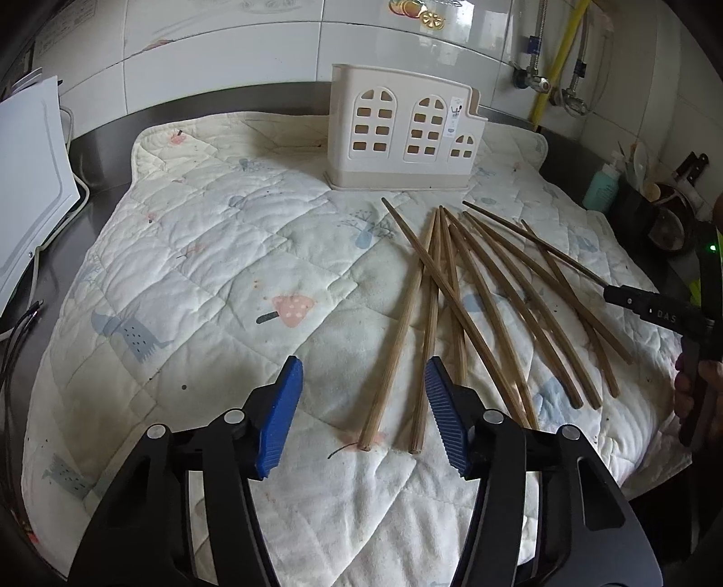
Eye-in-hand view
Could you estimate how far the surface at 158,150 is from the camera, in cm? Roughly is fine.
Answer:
30 centimetres from the camera.
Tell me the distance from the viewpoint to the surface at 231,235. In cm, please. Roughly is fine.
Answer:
Its depth is about 22 centimetres.
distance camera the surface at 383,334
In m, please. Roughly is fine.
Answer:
Maybe 0.17 metres.
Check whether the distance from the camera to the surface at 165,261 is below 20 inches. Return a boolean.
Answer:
True
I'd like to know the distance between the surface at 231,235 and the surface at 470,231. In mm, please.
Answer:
About 231 millimetres.
